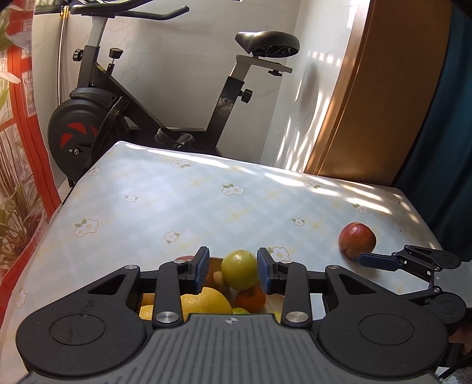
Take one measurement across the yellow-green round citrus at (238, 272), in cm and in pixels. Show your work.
True size ≈ 4.7 cm
Edges: (236, 250), (241, 290)
Size in the image = √((241 − 236)² + (290 − 250)²) = 40 px
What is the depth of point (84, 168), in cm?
83.6
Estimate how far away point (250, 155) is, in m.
1.23
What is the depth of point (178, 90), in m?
0.96
